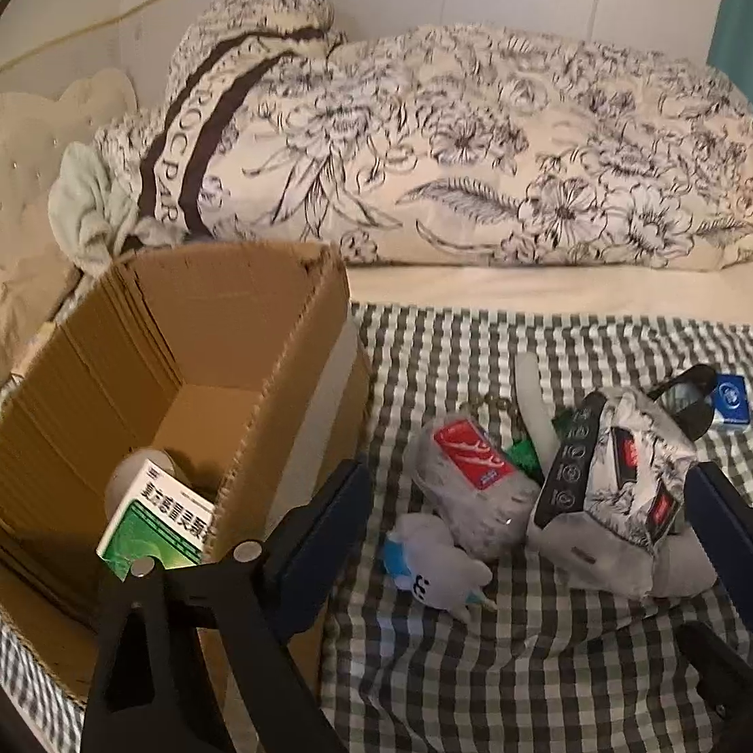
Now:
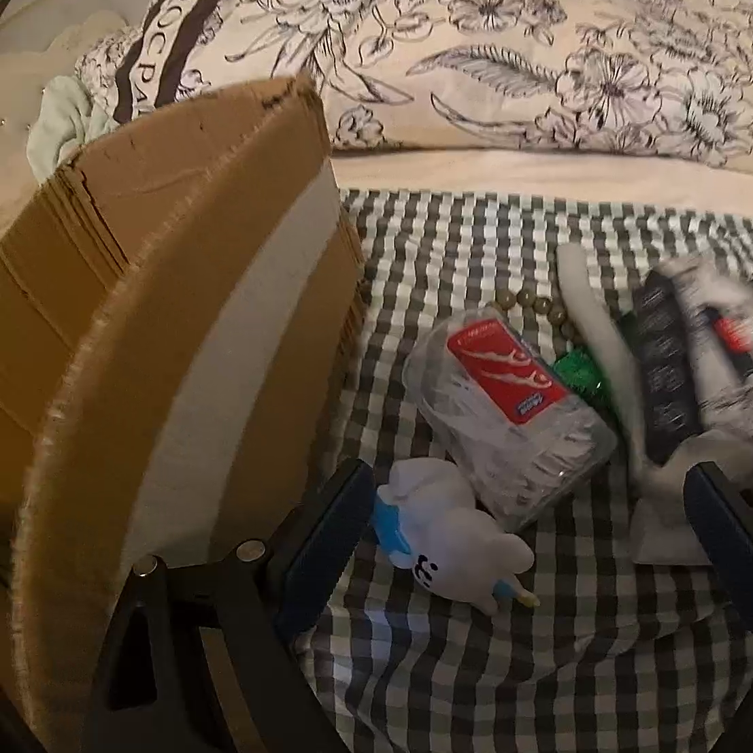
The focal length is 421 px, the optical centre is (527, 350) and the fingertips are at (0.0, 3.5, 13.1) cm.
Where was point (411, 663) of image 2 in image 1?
[409, 655]
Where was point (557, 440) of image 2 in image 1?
[507, 500]
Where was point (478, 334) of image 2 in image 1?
[454, 431]
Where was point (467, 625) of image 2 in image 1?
[449, 627]
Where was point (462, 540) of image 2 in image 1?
[445, 564]
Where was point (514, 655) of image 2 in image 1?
[482, 647]
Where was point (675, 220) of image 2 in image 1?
[613, 328]
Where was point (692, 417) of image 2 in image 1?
[578, 502]
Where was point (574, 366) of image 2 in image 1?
[525, 449]
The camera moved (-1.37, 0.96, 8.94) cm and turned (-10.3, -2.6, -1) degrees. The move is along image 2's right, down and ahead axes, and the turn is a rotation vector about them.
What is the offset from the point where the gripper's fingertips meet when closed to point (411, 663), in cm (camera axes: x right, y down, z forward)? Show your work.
Same point in image 1: (409, 655)
Lens distortion: too large to triangulate
Estimated depth ~ 13.6 cm
Right of the camera ~ -4.9 cm
Down from the camera ~ 13.2 cm
From the fingertips = (right, down, depth) - fingertips = (-4.9, 13.2, 13.6) - (0.0, 3.5, 13.1) = (-4.9, 9.7, 0.5) cm
Between the fingers? no
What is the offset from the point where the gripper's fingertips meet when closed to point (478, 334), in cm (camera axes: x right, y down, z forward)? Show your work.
Same point in image 1: (454, 431)
Lens distortion: too large to triangulate
Estimated depth ~ 17.8 cm
Right of the camera = (x - centre x) * depth / focal length = (478 - 527) * 17.8 / 421 = -2.1 cm
Down from the camera = (y - centre y) * depth / focal length = (334 - 350) * 17.8 / 421 = -0.7 cm
From the fingertips = (right, down, depth) - fingertips = (-2.1, -0.7, 17.8) - (0.0, 3.5, 13.1) = (-2.1, -4.2, 4.7) cm
Between the fingers? no
